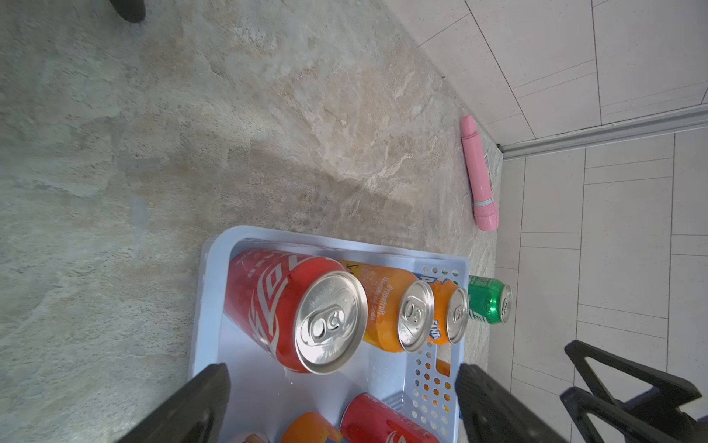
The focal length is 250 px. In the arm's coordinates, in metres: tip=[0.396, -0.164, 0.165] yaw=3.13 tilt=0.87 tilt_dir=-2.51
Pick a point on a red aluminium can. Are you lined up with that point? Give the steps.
Red aluminium can: at (299, 306)
Spot straight below the gripper: (290, 341)
Gap right in the image ≈ 0.003 m
Gap up in the image ≈ 0.017 m
Image right, in the arm's axes = (cos(yaw), sin(yaw)) = (cos(3.13), sin(3.13)) = (-1.000, 0.012)
Image up, in the arm's axes = (-sin(yaw), cos(yaw)) = (-0.012, -1.000)
Move = gap right · image right + gap up · image up = 0.003 · (-1.000, 0.012) + 0.017 · (-0.012, -1.000) = (-0.003, -0.017) m
New position = tip + move = (0.396, -0.164) + (-0.003, -0.017) = (0.393, -0.181) m
Distance to move = √((-0.003)² + (-0.017)²) = 0.017 m
Lined up (within 0.02 m)? 0.017 < 0.02, so yes
